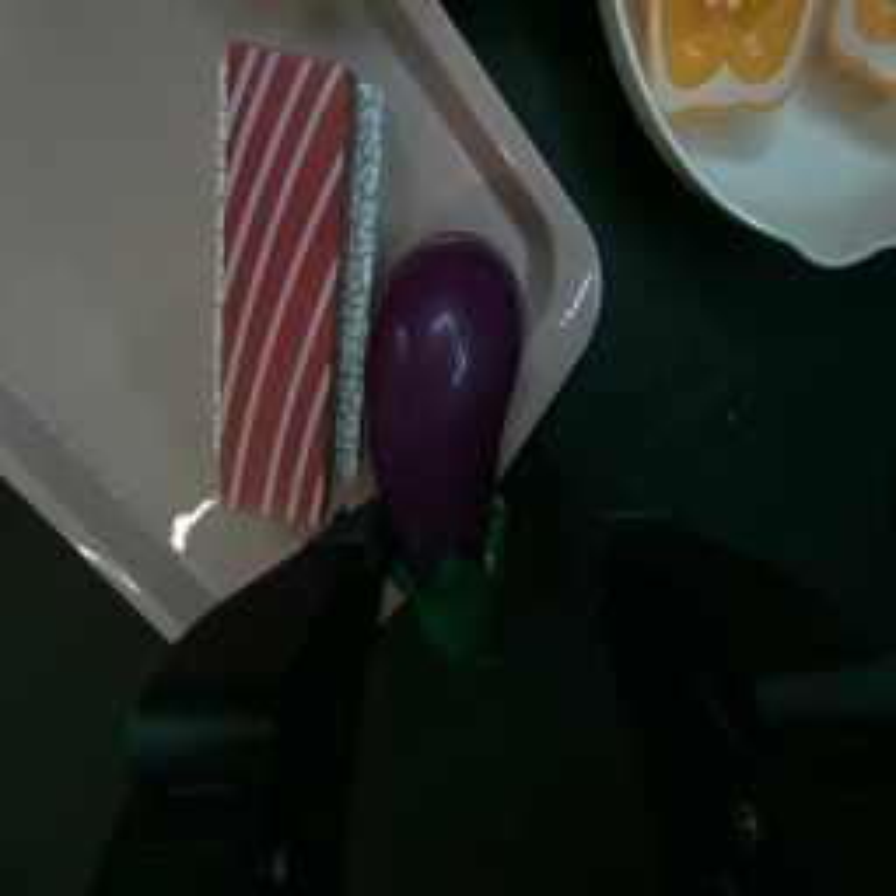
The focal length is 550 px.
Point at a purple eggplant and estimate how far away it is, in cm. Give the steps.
Position in the image: (449, 362)
Edges: (365, 401), (500, 418)
Span in pixels = sqrt((500 - 365)^2 + (418 - 401)^2) = 136 px
True span ≈ 3.2 cm
Depth = focal length * true span / span in pixels = 550 * 3.2 / 136 = 12.9 cm
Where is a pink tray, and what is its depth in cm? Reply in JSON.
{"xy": [145, 425], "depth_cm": 16.9}
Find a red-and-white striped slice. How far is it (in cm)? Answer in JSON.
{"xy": [292, 278], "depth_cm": 12.1}
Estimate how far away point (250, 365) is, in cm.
12.5
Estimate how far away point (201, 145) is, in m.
0.15
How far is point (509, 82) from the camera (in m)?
0.15
